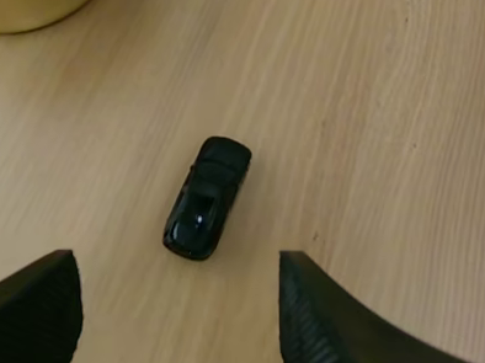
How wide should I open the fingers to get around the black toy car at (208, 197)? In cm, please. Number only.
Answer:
2.7
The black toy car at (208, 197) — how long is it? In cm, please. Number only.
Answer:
6.7
